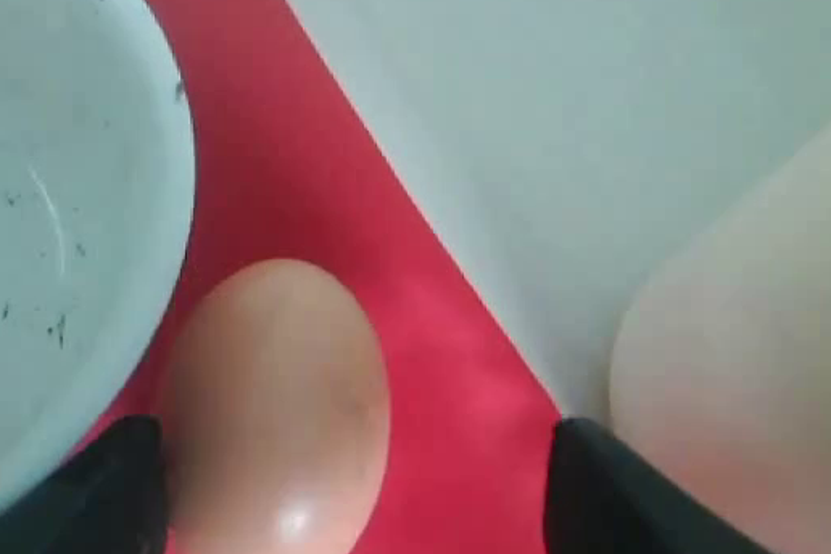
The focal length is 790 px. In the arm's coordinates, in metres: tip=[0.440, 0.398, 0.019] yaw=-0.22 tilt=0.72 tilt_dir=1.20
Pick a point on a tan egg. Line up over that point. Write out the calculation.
Tan egg: at (272, 432)
Where the gripper would land: (358, 478)
Offset right in the picture ≈ -0.014 m
Offset up in the picture ≈ 0.006 m
Picture right, in the arm's axes = (cos(yaw), sin(yaw)) = (cos(-0.22), sin(-0.22)) = (0.976, -0.218)
Picture up, in the arm's axes = (-sin(yaw), cos(yaw)) = (0.218, 0.976)
Move = offset right * picture right + offset up * picture up = -0.014 * (0.976, -0.218) + 0.006 * (0.218, 0.976) = (-0.012, 0.009) m
Target = tip + move = (0.440, 0.398) + (-0.012, 0.009) = (0.428, 0.407) m
Length of the move = sqrt((-0.012)^2 + 0.009^2) = 0.015 m
Lined up before moving (within 0.02 m)? 0.015 < 0.02, so yes
